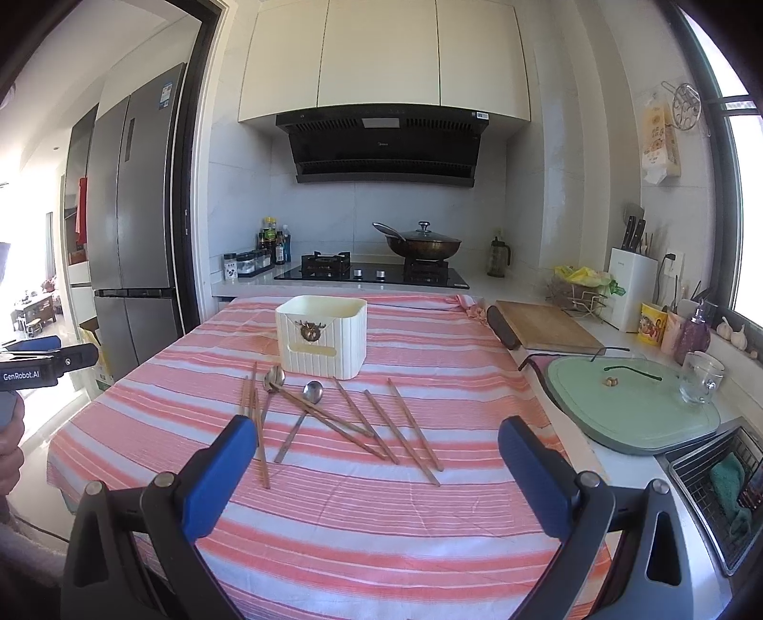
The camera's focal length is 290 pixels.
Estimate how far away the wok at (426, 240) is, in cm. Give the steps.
True size ≈ 30.5 cm
Edges: (386, 238), (460, 242)
Size in the image = sqrt((460 - 386)^2 + (242 - 238)^2) = 74 px
Distance from the camera = focal length * true size / size in the image = 290 * 30.5 / 74 = 119.5 cm
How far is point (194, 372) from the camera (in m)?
0.537
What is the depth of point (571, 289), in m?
0.816
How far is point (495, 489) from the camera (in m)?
0.304
